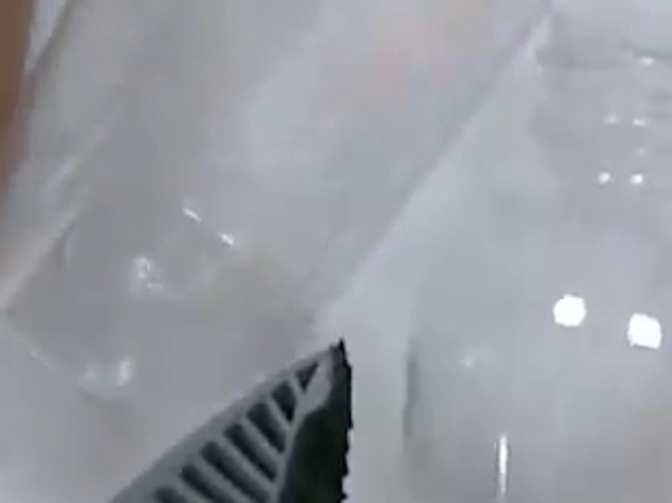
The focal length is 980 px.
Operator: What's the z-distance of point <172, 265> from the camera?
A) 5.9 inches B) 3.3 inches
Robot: A
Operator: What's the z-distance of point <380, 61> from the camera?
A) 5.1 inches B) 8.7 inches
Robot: A
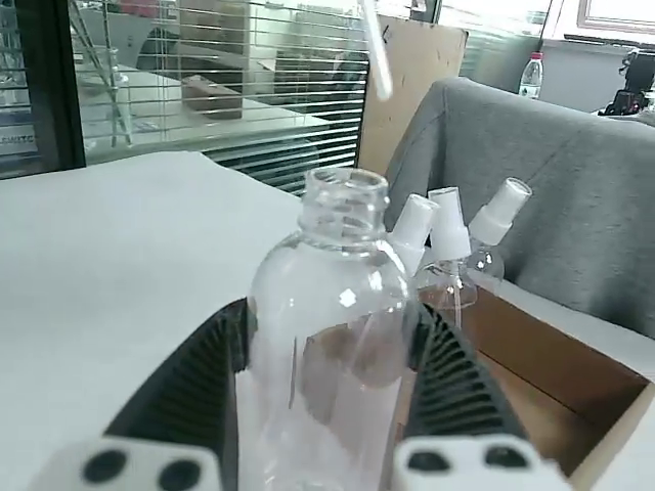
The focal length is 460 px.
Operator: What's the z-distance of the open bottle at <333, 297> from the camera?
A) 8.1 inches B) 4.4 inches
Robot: B
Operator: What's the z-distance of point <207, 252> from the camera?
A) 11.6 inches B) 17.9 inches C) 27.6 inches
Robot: B
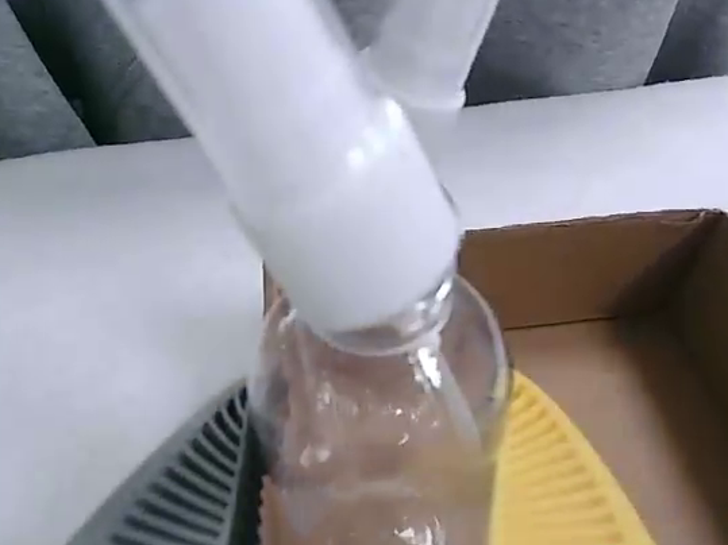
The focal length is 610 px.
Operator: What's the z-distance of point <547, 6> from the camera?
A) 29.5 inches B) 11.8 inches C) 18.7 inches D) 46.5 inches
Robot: B
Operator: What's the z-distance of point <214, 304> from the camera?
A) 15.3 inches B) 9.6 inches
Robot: B
